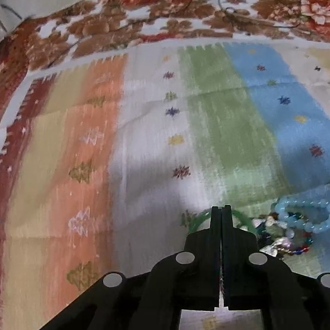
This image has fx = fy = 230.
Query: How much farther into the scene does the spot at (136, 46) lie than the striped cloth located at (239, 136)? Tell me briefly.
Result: Roughly 0.206 m farther from the camera.
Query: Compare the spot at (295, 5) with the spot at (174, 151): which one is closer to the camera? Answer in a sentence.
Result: The spot at (174, 151) is closer.
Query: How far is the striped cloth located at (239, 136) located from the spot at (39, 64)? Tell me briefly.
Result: Looks like 0.594 m.
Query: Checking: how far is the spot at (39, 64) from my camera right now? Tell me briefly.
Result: Roughly 0.553 m.
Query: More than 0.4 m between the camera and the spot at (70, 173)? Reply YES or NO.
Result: NO
